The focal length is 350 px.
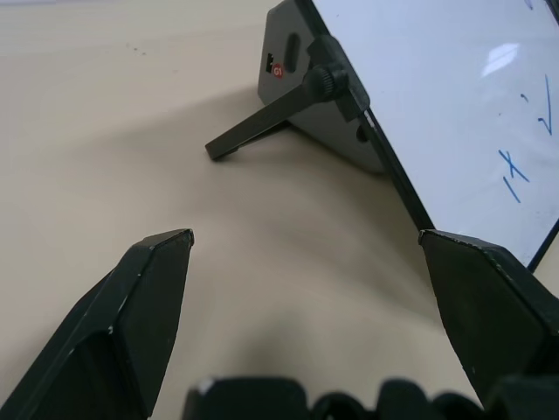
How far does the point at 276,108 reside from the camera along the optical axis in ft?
0.486

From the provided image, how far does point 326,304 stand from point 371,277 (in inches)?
1.10

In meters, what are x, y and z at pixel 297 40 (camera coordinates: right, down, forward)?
(0.009, -0.085, 0.169)

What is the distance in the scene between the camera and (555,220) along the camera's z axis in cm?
19.5

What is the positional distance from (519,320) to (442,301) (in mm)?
28

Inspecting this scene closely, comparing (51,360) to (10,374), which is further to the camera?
(10,374)

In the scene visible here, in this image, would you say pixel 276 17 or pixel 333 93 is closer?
pixel 333 93

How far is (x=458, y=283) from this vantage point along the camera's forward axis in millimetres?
83

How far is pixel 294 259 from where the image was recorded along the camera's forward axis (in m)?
0.164

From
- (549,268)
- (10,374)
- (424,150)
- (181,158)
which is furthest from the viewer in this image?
(181,158)

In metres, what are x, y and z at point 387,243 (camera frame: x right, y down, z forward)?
(0.055, 0.016, 0.176)

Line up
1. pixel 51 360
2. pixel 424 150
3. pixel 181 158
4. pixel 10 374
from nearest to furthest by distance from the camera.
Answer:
1. pixel 51 360
2. pixel 10 374
3. pixel 424 150
4. pixel 181 158

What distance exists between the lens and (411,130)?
146 mm

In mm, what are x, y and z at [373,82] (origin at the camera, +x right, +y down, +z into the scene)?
(39, -53, 141)

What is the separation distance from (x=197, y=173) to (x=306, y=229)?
0.076 metres

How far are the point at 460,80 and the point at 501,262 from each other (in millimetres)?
143

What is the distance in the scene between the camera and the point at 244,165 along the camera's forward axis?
215 millimetres

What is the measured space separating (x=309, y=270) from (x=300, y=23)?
115 millimetres

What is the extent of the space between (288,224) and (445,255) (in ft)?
0.326

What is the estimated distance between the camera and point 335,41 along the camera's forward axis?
0.131m

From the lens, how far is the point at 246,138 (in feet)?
0.585

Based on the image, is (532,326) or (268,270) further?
(268,270)

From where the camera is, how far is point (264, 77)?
223mm
